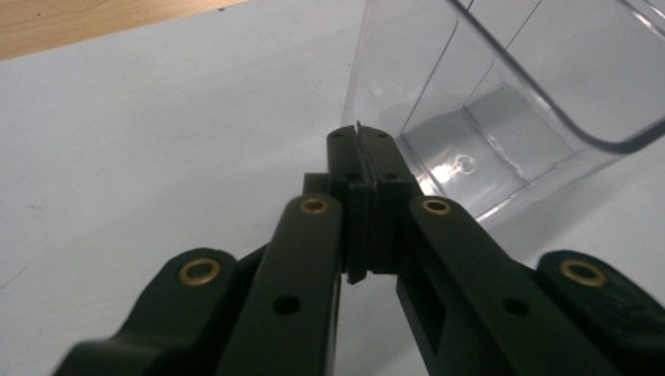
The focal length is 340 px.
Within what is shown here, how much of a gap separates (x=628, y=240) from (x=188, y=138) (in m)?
0.21

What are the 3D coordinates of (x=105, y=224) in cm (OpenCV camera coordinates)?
(-8.8, 1.4, 13.1)

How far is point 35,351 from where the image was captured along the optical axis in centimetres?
11.1

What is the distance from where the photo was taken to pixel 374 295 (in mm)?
133

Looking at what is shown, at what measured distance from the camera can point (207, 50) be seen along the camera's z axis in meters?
0.18

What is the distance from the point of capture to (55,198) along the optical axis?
0.13 metres

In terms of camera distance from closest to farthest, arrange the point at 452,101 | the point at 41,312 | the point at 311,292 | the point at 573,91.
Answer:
the point at 311,292, the point at 41,312, the point at 452,101, the point at 573,91

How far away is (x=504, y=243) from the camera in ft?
0.49

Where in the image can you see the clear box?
[501, 86]

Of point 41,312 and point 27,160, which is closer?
point 41,312

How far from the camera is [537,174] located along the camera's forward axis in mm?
170

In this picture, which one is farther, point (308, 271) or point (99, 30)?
point (99, 30)

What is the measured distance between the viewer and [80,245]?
4.99 inches

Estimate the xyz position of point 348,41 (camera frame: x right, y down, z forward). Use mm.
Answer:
(9, -83, 192)

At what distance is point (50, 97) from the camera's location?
0.15 metres

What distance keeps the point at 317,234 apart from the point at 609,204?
16.7cm

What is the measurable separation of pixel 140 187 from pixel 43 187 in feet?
0.12

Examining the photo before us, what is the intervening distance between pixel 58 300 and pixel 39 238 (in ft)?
0.08
